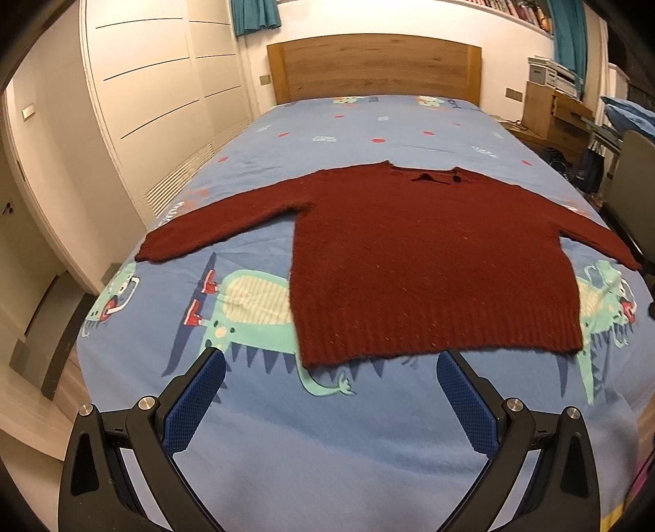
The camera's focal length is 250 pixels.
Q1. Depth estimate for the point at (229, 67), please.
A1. 1.259 m from the camera.

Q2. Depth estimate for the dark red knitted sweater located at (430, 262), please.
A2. 0.324 m from the camera.

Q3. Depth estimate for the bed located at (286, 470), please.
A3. 0.189 m from the camera.

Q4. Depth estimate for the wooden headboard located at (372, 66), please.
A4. 1.277 m from the camera.

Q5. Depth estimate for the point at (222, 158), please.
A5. 0.764 m from the camera.

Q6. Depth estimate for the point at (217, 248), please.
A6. 0.422 m from the camera.

